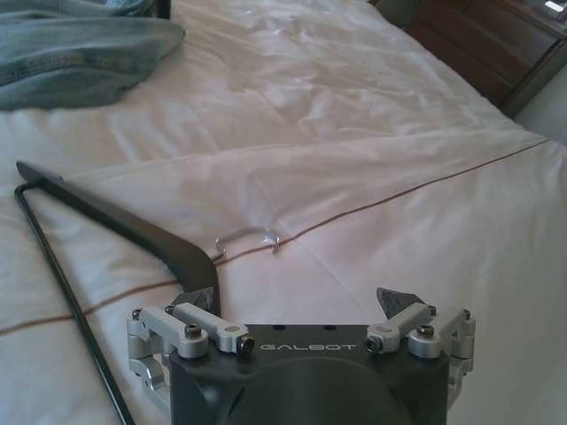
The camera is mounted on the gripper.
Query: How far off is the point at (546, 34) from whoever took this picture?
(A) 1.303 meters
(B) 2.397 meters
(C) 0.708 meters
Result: B
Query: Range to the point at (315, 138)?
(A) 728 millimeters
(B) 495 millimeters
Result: A
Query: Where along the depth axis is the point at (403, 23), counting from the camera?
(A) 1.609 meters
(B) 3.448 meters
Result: B
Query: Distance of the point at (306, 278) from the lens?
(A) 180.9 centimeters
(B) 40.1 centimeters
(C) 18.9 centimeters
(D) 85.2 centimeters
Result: B
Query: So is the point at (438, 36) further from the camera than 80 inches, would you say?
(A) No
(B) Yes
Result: B
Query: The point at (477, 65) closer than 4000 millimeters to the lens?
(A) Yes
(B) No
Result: A
